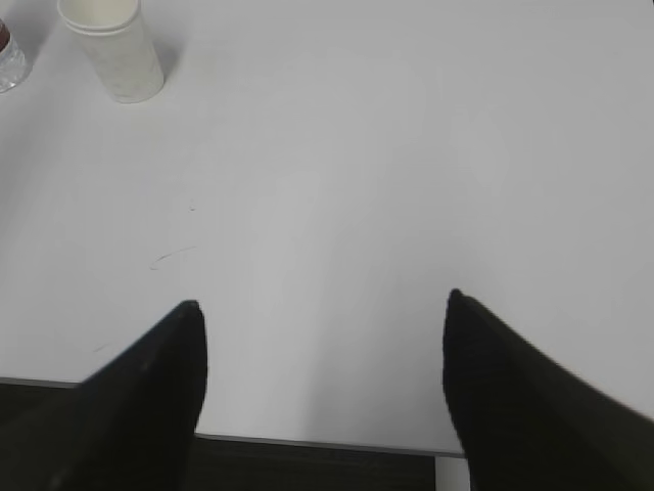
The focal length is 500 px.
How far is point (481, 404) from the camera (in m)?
0.10
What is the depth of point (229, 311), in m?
0.35
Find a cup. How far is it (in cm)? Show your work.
Location: (114, 47)
Endpoints: (86, 55), (149, 34)
Apparent size = sqrt((149 - 86)^2 + (55 - 34)^2) = 66 px
Real size: about 5.4 cm
Distance = focal length * real size / apparent size = 500 * 5.4 / 66 = 40.9 cm
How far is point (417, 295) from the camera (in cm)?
35.9
